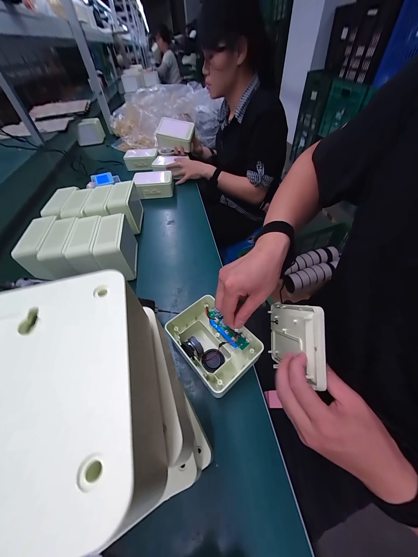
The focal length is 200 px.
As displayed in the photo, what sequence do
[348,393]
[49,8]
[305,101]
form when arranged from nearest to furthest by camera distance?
[348,393] < [49,8] < [305,101]

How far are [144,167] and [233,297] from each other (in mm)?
836

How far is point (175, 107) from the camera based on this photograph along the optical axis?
98.0 cm

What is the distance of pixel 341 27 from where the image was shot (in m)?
1.482

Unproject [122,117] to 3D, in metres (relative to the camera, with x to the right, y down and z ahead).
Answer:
(-0.491, -0.909, 1.122)

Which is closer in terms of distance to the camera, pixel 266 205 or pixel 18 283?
pixel 18 283

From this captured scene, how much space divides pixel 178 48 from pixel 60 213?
0.596 metres

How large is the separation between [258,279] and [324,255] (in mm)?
1021

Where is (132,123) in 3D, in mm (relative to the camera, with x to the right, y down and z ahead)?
(-423, -862, 1102)

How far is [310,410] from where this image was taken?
205 mm

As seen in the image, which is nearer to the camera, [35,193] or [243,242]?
[243,242]

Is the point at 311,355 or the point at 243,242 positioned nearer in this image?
the point at 311,355

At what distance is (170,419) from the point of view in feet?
0.368

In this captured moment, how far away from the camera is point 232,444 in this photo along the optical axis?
0.319 metres

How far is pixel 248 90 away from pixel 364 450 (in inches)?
34.44

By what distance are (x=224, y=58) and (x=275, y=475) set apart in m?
0.964

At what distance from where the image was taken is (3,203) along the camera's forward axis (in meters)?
1.241

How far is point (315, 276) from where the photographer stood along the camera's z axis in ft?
3.347

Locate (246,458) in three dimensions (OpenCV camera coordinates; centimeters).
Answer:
(5.7, 27.5, 30.3)

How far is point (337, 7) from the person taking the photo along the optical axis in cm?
142.0

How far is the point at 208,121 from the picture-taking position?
1.144 metres

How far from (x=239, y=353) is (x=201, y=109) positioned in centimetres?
137.4

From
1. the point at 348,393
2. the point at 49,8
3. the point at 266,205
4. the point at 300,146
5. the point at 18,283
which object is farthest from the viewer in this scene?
the point at 300,146
